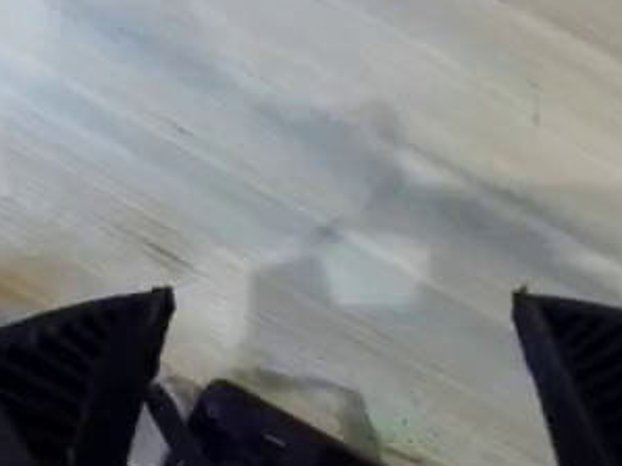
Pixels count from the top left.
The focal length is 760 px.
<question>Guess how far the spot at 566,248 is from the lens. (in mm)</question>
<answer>391 mm</answer>
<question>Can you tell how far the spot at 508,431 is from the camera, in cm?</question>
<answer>40.3 cm</answer>
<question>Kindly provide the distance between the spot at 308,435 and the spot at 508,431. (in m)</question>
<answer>0.107 m</answer>
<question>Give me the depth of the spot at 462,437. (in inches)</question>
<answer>16.0 in</answer>
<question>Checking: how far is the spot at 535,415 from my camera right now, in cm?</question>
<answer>40.1 cm</answer>
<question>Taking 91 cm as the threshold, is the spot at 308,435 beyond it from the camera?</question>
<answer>no</answer>
